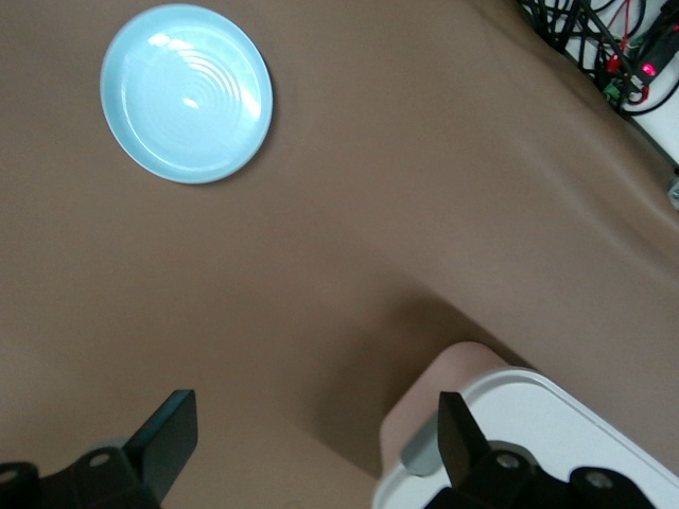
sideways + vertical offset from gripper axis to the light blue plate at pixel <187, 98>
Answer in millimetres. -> left by 165 mm, up by 216 mm
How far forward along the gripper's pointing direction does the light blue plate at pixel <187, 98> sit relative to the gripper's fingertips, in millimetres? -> around 314 mm
